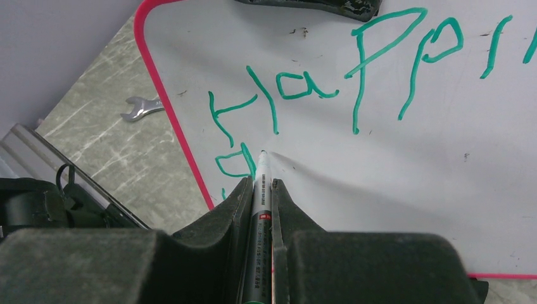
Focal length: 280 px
[request] Is the short green stroke at pixel (508,18) within a radius of 400 millimetres around the gripper fingertips?
[reply] yes
[request] Give the horizontal offset in the image from the fingertips to the whiteboard at pixel (401,164). A rough figure will do.
[reply] Close to 99 millimetres right.
[request] How deep is the whiteboard at pixel (401,164) relative to the fingertips, in the gripper's pointing direction? A rough figure will do.
[reply] The whiteboard at pixel (401,164) is 39 millimetres ahead.
[request] distance gripper fingertips→the marker at pixel (256,275)? A rough figure will do.
[reply] Roughly 65 millimetres.
